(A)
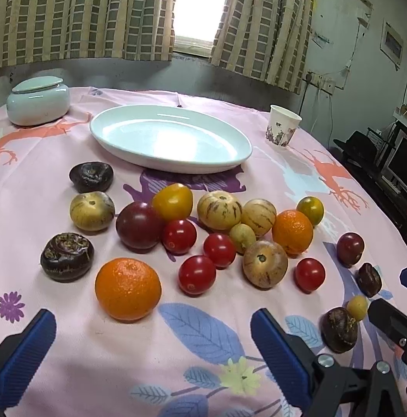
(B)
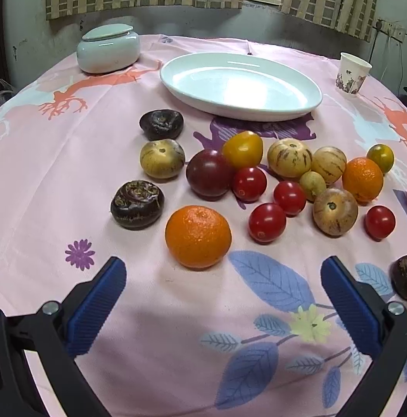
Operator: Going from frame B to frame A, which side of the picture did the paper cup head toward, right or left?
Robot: Left
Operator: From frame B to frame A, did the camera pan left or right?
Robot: Right
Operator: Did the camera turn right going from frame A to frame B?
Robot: No
